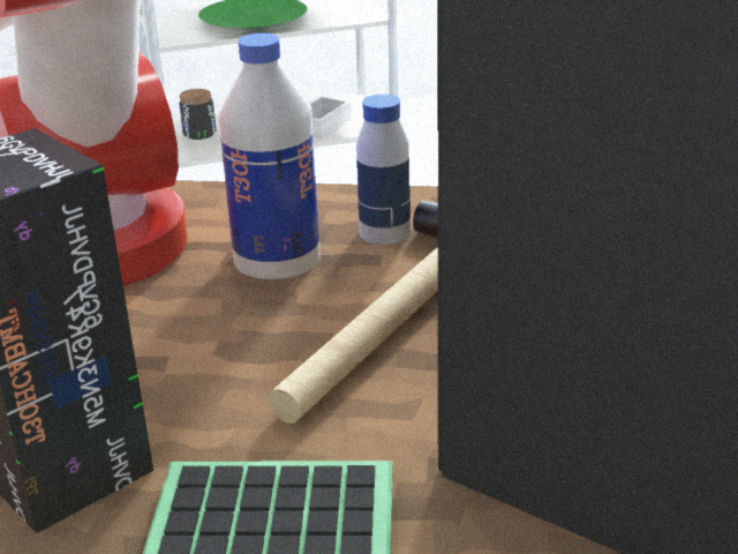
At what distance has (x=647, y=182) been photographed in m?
0.477

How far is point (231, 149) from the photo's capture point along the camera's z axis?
0.805 meters

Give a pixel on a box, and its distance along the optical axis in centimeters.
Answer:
(32, 320), 55.9 centimeters

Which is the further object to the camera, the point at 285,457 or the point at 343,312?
the point at 343,312

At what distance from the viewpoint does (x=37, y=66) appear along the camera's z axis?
0.744 meters

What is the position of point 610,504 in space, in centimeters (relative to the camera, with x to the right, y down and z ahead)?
(12.6, 11.9, 57.0)

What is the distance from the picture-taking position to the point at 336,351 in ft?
2.343

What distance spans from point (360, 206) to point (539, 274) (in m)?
0.370

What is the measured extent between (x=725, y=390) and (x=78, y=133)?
496 mm

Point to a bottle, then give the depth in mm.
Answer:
(269, 166), 802 mm

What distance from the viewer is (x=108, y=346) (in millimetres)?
598

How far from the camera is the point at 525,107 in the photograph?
49.8cm

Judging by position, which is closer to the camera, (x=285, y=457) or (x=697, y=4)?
(x=697, y=4)

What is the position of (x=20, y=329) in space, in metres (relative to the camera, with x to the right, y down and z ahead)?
(-0.177, 0.027, 0.555)

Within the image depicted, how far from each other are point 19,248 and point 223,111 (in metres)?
0.294

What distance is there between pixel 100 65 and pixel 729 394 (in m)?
0.469

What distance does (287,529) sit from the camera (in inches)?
22.92

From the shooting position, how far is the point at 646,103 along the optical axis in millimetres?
462
